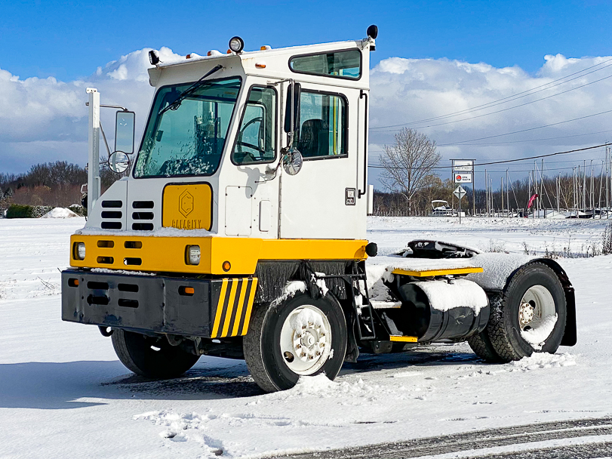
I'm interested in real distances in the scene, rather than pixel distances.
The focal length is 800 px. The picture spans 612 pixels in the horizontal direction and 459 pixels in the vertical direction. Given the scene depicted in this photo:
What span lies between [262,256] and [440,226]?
39414 mm

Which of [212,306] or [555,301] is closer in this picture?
[212,306]

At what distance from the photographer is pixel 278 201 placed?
673 centimetres

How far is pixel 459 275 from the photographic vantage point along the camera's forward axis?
8346mm

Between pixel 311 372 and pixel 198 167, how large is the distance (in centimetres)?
199

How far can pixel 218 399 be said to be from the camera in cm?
677

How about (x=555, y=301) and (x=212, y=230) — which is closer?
(x=212, y=230)

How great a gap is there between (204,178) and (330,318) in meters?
1.66

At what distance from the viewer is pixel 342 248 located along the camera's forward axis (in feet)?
23.6

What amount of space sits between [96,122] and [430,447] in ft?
13.9

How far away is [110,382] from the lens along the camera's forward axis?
7846mm

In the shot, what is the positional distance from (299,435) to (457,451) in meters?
1.07

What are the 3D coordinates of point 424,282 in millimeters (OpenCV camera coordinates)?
(1155, 519, 7789)

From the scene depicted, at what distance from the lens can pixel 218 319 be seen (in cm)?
621

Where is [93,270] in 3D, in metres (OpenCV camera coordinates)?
(-1.82, 0.35, 7.01)

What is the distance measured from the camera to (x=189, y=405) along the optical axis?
21.4 feet

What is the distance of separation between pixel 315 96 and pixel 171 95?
1.29 m

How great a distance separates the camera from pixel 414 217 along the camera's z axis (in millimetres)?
54487

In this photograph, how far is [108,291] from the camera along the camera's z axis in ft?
22.2

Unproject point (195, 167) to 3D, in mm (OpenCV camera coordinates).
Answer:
(-913, -517, 6724)

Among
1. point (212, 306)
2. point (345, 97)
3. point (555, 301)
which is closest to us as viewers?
point (212, 306)

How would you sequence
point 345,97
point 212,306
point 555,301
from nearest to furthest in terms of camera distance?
point 212,306 < point 345,97 < point 555,301
